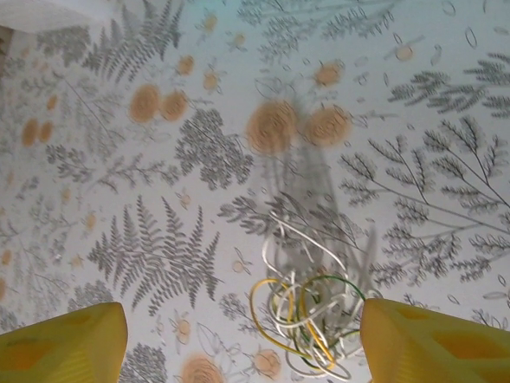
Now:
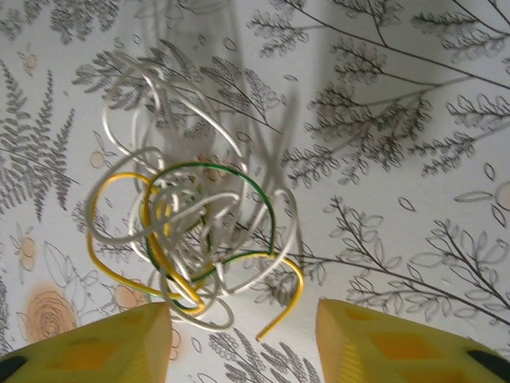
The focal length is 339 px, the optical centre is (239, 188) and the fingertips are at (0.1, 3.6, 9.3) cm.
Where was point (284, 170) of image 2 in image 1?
[371, 276]
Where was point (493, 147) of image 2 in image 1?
[501, 266]
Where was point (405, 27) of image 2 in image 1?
[438, 193]
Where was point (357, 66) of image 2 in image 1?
[411, 214]
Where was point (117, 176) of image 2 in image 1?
[263, 281]
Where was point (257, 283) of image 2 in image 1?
[360, 351]
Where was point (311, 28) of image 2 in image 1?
[380, 191]
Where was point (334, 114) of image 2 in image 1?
[400, 243]
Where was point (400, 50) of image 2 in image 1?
[436, 206]
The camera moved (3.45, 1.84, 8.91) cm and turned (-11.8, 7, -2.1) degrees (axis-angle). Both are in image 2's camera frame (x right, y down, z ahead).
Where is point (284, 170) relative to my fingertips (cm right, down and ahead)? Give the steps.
Match in image 1: (371, 276)
Lens distortion: small
Without the rotation = (371, 276) rotated by (11.8, -7, 2.1) degrees = (320, 206)
Shift in x = 320 − 284 = 36 px
Pixels from centre = 320 − 239 = 81 px
Depth = (focal length × move right − pixels from centre × move ahead) / shift = (339 × 3.45 − 81 × 8.91) / 36 = (1169.55 − 721.71) / 36 = 447.84 / 36 = 12.4 cm
Right of the camera = (x − centre x) × depth / focal length = (284 − 239) × 12.4 / 339 = 1.6 cm
Down from the camera = (y − centre y) × depth / focal length = (170 − 188) × 12.4 / 339 = -0.7 cm
From the fingertips = (right, down, depth) − fingertips = (1.6, -0.7, 12.4) − (0.1, 3.6, 9.3) = (1.5, -4.3, 3.1) cm
If I closed now, would that point be between the fingertips? no
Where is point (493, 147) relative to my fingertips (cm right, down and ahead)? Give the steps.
Match in image 1: (501, 266)
Lens distortion: small
Without the rotation = (501, 266) rotated by (11.8, -7, 2.1) degrees = (433, 199)
Shift in x = 433 − 493 = -60 px
Pixels from centre = 433 − 239 = 194 px
Depth = (focal length × move right − pixels from centre × move ahead) / shift = (339 × 3.45 − 194 × 8.91) / (-60) = (1169.55 − 1728.54) / (-60) = -558.99 / (-60) = 9.3 cm
Right of the camera = (x − centre x) × depth / focal length = (493 − 239) × 9.3 / 339 = 7.0 cm
Down from the camera = (y − centre y) × depth / focal length = (147 − 188) × 9.3 / 339 = -1.1 cm
From the fingertips = (right, down, depth) − fingertips = (7.0, -1.1, 9.3) − (0.1, 3.6, 9.3) = (6.9, -4.7, 0.0) cm
If I closed now, would that point be between the fingertips? no
